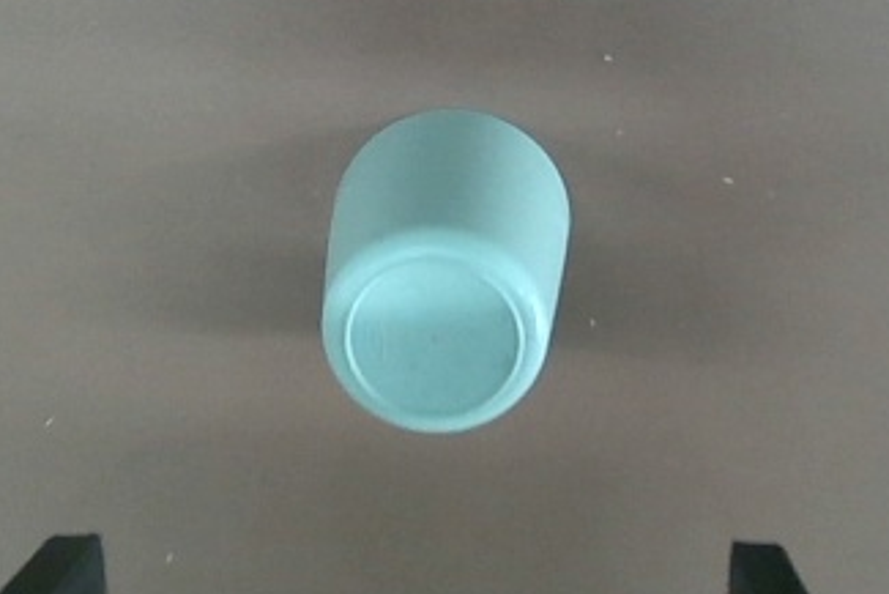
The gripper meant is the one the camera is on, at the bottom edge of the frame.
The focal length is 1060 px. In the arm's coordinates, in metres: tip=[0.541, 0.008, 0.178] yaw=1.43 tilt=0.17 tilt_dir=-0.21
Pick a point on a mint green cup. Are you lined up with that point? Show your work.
Mint green cup: pixel (452, 206)
Going straight down, the gripper lands at: (453, 323)
Error right in the picture ≈ 0.000 m
Error up in the picture ≈ 0.022 m
Picture right, in the arm's axes = (cos(yaw), sin(yaw)) = (cos(1.43), sin(1.43)) = (0.140, 0.990)
Picture up, in the arm's axes = (-sin(yaw), cos(yaw)) = (-0.990, 0.140)
Move = error right · picture right + error up · picture up = 0.000 · (0.140, 0.990) + 0.022 · (-0.990, 0.140) = (-0.022, 0.003) m
Goal = tip + move = (0.541, 0.008) + (-0.022, 0.003) = (0.519, 0.011) m
Distance to move = √((-0.022)² + 0.003²) = 0.022 m
Lined up (within 0.02 m)? 0.022 ≥ 0.02, so no
